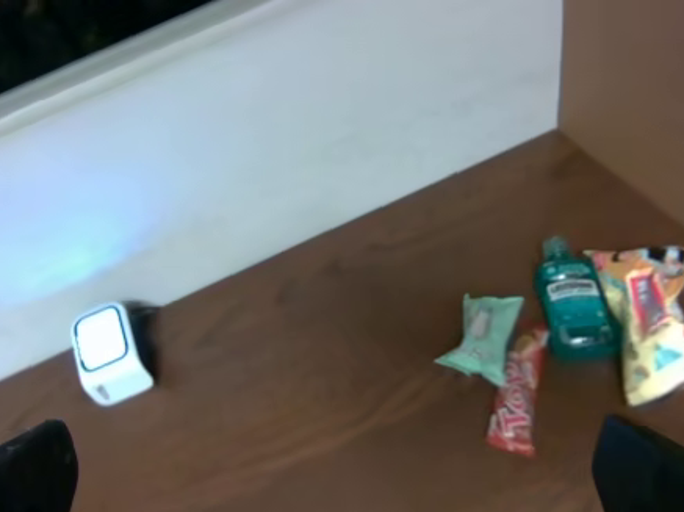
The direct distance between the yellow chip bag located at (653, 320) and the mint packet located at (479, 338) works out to 7.4in.
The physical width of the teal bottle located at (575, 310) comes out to 2.9in.
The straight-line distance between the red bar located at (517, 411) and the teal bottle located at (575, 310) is 5.8in.
